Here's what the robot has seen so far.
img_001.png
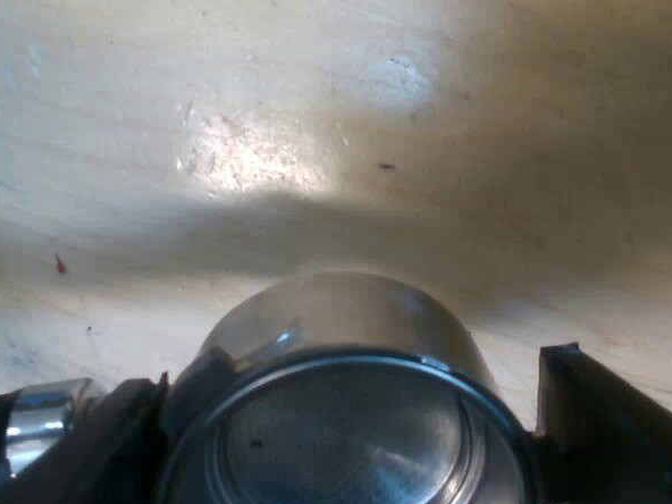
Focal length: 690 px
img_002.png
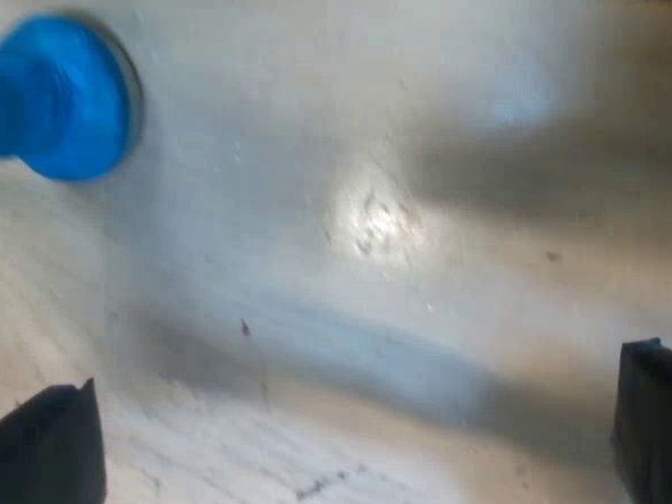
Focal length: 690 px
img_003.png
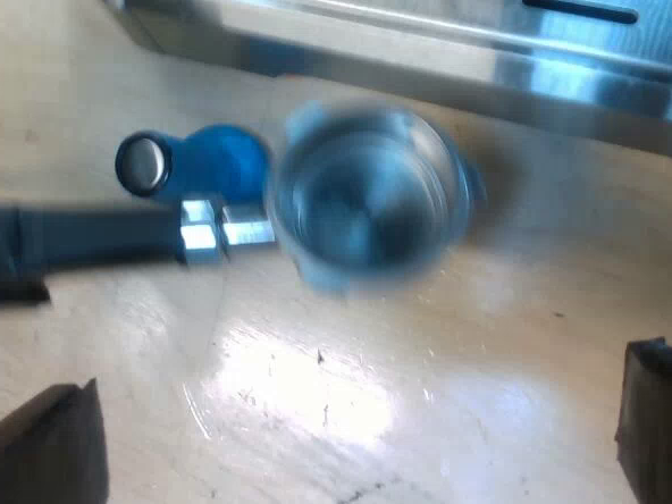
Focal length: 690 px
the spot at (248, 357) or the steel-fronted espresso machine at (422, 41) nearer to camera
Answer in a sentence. Comparing the spot at (248, 357) and the steel-fronted espresso machine at (422, 41), the smaller distance from the camera belongs to the steel-fronted espresso machine at (422, 41).
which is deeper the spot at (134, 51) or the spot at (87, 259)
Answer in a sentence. Of the spot at (134, 51) and the spot at (87, 259), the one farther from the camera is the spot at (134, 51).
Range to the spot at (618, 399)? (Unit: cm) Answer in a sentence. The distance between the lens and the spot at (618, 399) is 27 cm.
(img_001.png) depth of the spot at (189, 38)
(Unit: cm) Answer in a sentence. The range from the camera to the spot at (189, 38) is 17 cm.
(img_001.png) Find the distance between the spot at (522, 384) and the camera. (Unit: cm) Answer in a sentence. The z-distance from the camera to the spot at (522, 384) is 19 cm.
